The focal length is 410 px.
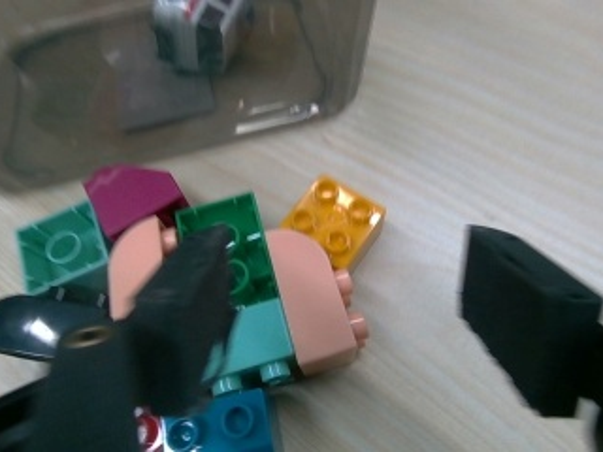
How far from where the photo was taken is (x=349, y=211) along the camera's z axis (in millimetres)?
160

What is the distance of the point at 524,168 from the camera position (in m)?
0.188

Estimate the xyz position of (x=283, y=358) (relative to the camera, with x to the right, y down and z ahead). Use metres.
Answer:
(-0.006, 0.042, 0.129)

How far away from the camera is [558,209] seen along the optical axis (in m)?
0.177

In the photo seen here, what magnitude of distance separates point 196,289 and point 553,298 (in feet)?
0.199

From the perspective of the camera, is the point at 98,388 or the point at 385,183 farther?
the point at 385,183

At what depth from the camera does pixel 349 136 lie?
0.203 metres

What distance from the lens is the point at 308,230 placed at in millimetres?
159

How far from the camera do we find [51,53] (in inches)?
6.97

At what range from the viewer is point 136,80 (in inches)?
7.25

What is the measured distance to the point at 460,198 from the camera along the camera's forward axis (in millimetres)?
183

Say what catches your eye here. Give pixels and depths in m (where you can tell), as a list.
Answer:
- green brick (234, 247)
- pink rounded brick (313, 300): 0.135 m
- blue brick (221, 424): 0.121 m

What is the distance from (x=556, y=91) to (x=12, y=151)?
261 mm

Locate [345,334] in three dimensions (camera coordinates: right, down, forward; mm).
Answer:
(14, 34, 129)

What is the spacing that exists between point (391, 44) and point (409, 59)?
1.6 centimetres

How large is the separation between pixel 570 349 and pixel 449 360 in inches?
3.62

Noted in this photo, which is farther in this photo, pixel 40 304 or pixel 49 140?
pixel 49 140

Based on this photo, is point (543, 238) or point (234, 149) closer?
point (543, 238)
